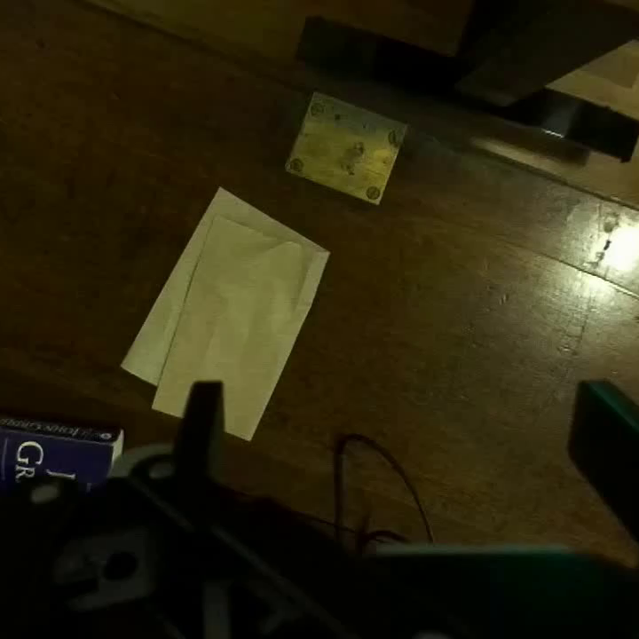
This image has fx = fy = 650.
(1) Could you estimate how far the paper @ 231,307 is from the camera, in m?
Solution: Roughly 0.526m
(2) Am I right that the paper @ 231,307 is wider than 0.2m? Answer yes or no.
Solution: No
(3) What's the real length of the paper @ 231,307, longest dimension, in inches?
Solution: Roughly 7.0in
